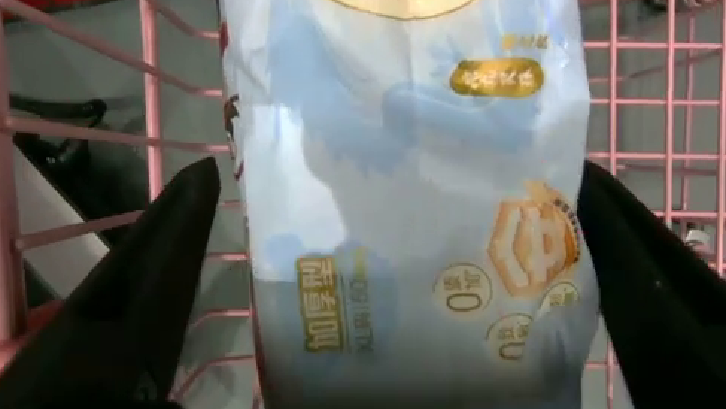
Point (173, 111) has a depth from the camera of 80.7 centimeters.
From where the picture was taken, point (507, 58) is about 9.8 centimeters away.
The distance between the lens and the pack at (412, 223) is 9.8 centimeters.
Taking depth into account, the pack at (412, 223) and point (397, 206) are 0.4 centimeters apart.
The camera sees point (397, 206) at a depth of 9.7 centimeters.
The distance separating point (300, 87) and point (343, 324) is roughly 4.9 centimeters.
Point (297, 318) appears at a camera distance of 10.2 centimeters.
